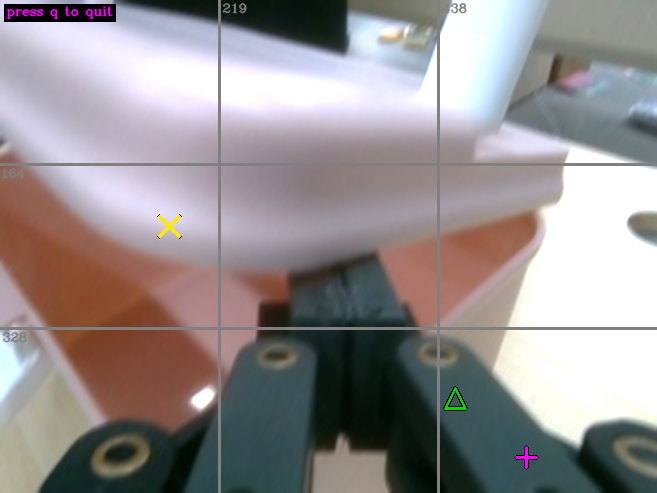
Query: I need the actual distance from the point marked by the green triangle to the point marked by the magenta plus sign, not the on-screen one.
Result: 11 millimeters
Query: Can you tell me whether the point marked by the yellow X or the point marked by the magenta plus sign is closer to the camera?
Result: the point marked by the magenta plus sign
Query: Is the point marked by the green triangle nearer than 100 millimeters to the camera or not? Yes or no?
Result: yes
